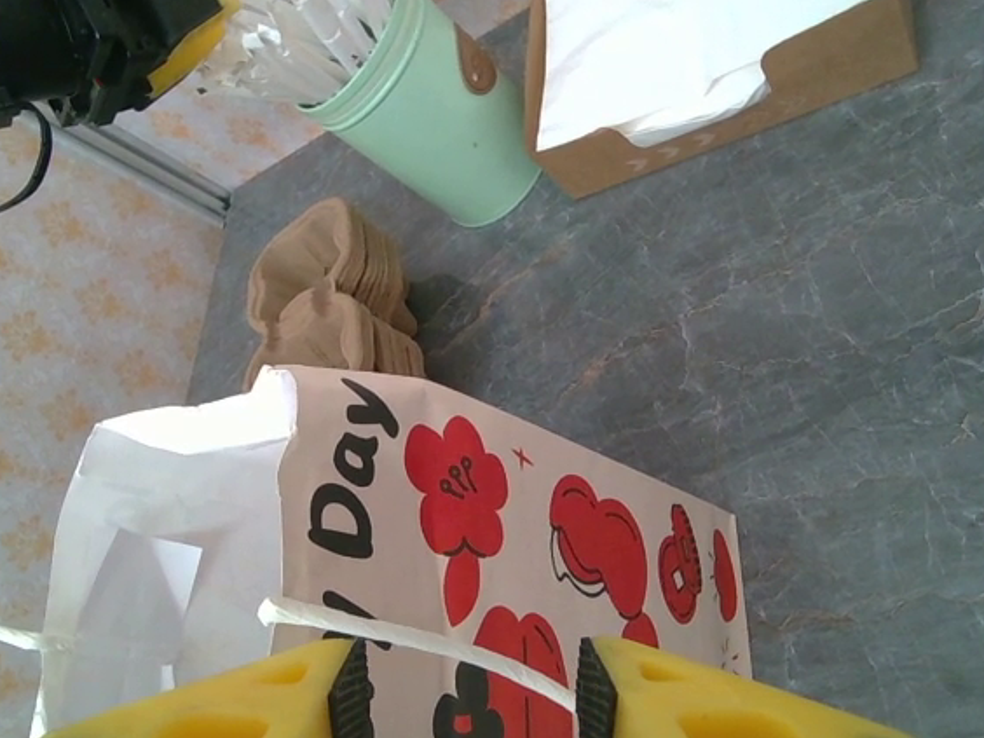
After going 3 cm forward, am I still short of the paper bag @ column 389, row 499? Answer: yes
My fingers vs the white napkin @ column 655, row 68: how far apart, left to right? Answer: About 10.8 cm right, I think.
Does the hand's line of travel pass the paper bag @ column 389, row 499 at a distance of 5 cm or less? Answer: yes
how far ahead along the gripper direction is the white napkin @ column 655, row 68 Answer: About 37.6 cm.
